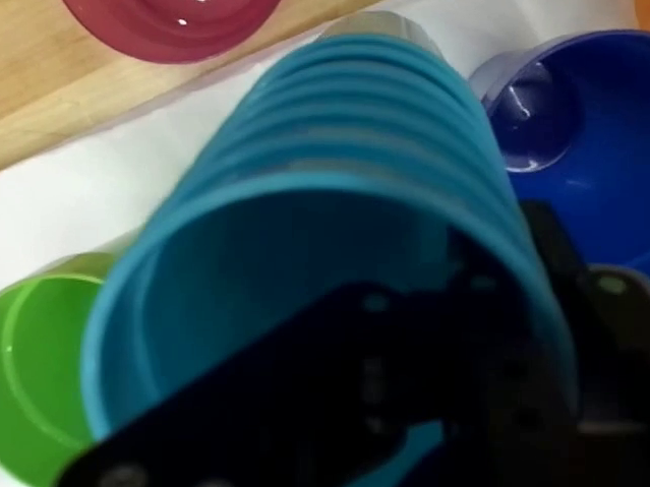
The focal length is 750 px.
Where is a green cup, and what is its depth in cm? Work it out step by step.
Pixel: (18, 364)
Edge pixels: (16, 476), (42, 273)
Apparent size = sqrt((42 - 16)**2 + (476 - 273)**2) = 205 px
Actual size ~ 7.7 cm
Depth = focal length * actual size / apparent size = 750 * 7.7 / 205 = 28.2 cm
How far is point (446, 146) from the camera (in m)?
0.143
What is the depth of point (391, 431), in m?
0.121
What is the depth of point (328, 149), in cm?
13.0
